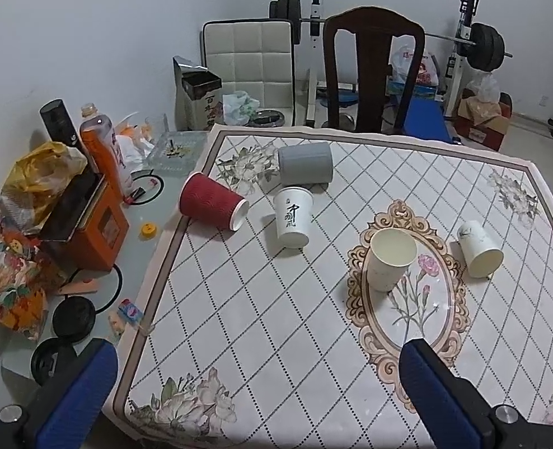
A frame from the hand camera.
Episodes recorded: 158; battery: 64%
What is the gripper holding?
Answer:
Nothing.
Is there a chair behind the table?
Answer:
Yes, a dark wooden chair is behind the table.
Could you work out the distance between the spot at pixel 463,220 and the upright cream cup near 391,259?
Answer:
The distance is about 280mm.
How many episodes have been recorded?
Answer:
158 episodes have been recorded.
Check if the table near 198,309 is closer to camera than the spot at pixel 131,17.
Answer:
yep
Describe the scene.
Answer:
Several cups in red, grey, white and cream sit on a table with a tiled, floral-patterned cover, some upright and some lying on their sides. A dark wooden chair stands at the far side, with a barbell on a rack behind it. Bottles, bags and other clutter fill a surface on the left.
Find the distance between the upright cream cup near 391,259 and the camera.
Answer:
Its depth is about 481mm.
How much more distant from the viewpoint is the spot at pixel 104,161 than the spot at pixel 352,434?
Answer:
237mm behind.
